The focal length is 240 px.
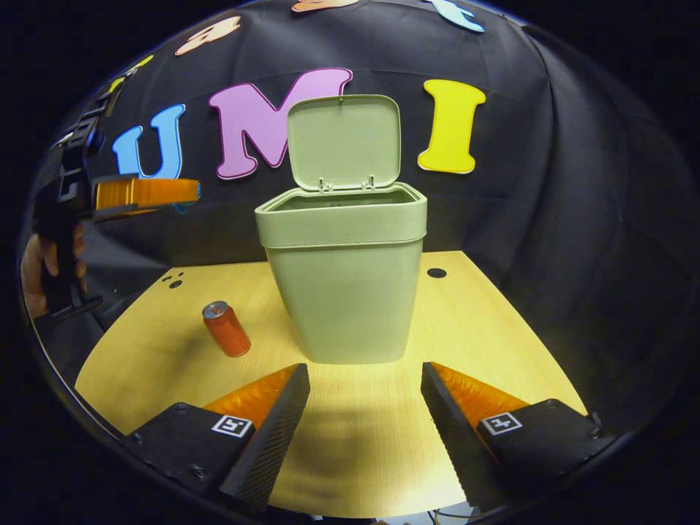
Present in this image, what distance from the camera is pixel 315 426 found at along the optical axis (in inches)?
9.84

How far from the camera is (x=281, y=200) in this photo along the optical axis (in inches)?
13.24

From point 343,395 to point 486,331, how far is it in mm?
307

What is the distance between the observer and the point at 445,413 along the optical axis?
0.273 feet

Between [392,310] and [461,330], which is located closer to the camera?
[392,310]

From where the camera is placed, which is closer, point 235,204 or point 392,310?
point 392,310

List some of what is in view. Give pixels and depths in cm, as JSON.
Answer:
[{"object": "bench", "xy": [362, 445], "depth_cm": 21.8}, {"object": "bin", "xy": [342, 273], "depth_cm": 26.9}]

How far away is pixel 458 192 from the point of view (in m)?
0.56

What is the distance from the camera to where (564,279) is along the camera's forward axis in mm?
483

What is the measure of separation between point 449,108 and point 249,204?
0.58 m

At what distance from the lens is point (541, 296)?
575 mm

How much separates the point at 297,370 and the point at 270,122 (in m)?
0.56

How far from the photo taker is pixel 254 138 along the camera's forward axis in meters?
0.46

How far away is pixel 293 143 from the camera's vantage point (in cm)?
35.8

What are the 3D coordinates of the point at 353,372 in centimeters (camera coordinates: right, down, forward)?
(0.3, 20.4, 34.7)

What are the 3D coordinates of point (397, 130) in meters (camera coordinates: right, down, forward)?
(0.077, -0.260, 0.339)

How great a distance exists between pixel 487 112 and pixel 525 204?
0.34m

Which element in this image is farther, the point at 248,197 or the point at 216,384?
the point at 248,197
